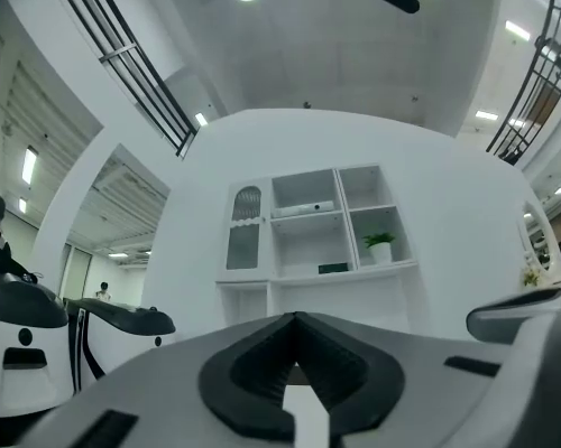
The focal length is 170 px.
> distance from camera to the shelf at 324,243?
99.9cm.
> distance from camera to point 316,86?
298.0cm.
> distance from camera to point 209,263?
113.9cm.
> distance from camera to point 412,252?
62.0cm.
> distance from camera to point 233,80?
289.5cm.
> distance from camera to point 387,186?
80.9cm.
